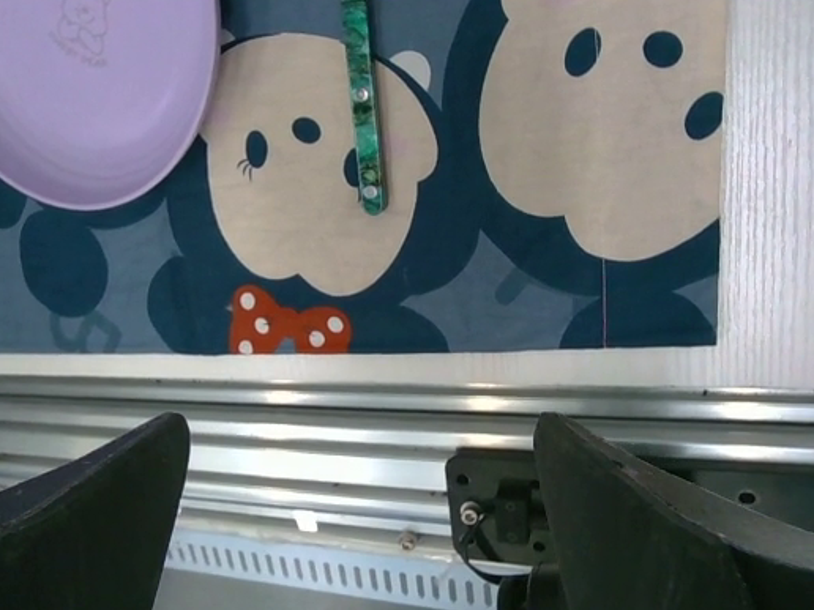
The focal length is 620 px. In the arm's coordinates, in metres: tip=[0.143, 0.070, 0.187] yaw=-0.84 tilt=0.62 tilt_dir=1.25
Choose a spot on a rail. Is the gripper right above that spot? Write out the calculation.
Rail: at (344, 424)
Where the gripper would land: (482, 262)
Error right in the image ≈ -0.078 m
Error up in the image ≈ -0.108 m
Image right, in the arm's axes = (cos(yaw), sin(yaw)) = (cos(-0.84), sin(-0.84)) = (0.667, -0.745)
Image up, in the arm's axes = (-sin(yaw), cos(yaw)) = (0.745, 0.667)
Move = error right × image right + error up × image up = -0.078 × (0.667, -0.745) + (-0.108) × (0.745, 0.667) = (-0.132, -0.014) m
Target = tip + move = (0.143, 0.070) + (-0.132, -0.014) = (0.011, 0.056) m
Length of the move = √((-0.132)² + (-0.014)²) = 0.133 m
Lined up (within 0.02 m)? 0.133 ≥ 0.02, so no
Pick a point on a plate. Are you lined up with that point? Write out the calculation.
Plate: at (60, 62)
Where the gripper would land: (482, 262)
Error right in the image ≈ -0.243 m
Error up in the image ≈ 0.096 m
Image right, in the arm's axes = (cos(yaw), sin(yaw)) = (cos(-0.84), sin(-0.84)) = (0.667, -0.745)
Image up, in the arm's axes = (-sin(yaw), cos(yaw)) = (0.745, 0.667)
Move = error right × image right + error up × image up = -0.243 × (0.667, -0.745) + 0.096 × (0.745, 0.667) = (-0.091, 0.245) m
Target = tip + move = (0.143, 0.070) + (-0.091, 0.245) = (0.052, 0.315) m
Length of the move = √((-0.091)² + 0.245²) = 0.261 m
Lined up (within 0.02 m)? 0.261 ≥ 0.02, so no
